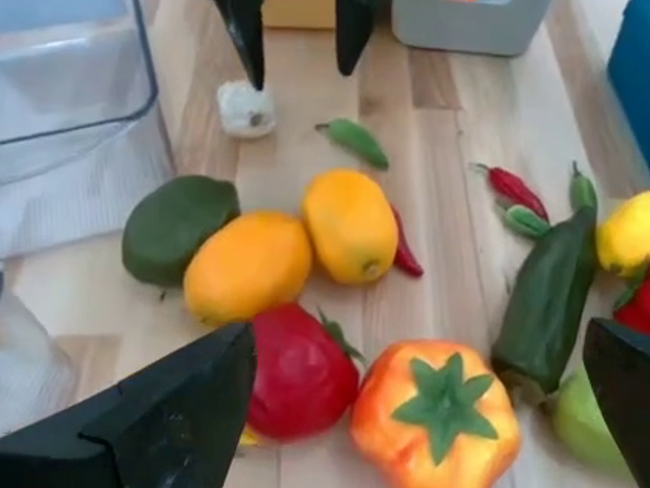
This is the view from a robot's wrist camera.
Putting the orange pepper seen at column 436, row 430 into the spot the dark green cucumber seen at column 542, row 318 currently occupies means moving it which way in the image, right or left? right
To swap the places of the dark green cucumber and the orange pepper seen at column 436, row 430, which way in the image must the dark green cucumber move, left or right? left
